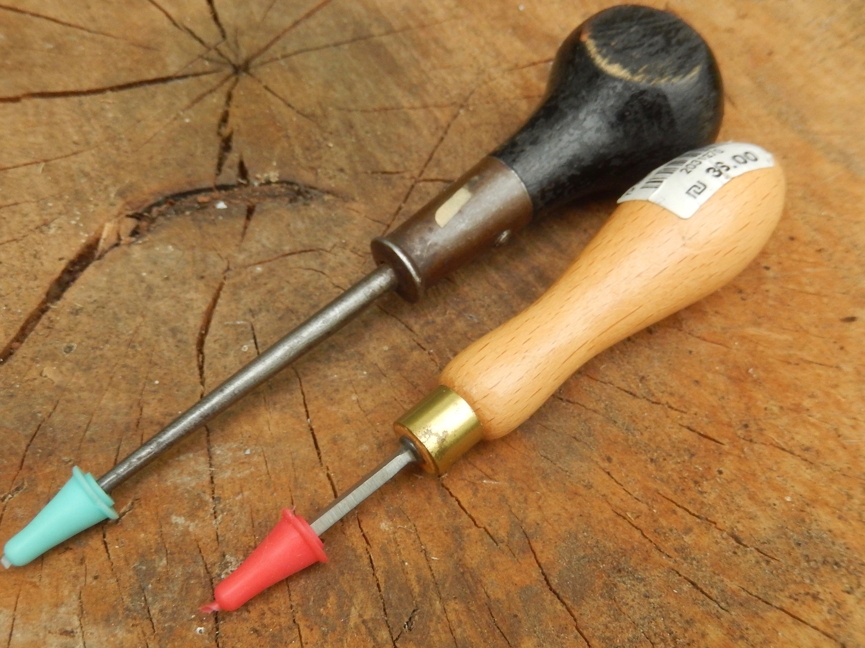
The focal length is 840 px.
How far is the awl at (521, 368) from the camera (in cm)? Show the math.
Endpoints: (199, 610), (781, 171)
Real span ≈ 16.4 cm
Apparent span = √((781 − 199)² + (610 − 171)²) = 729 px
Distance = focal length × real span ÷ apparent span = 840 × 16.4 ÷ 729 = 18.9 cm
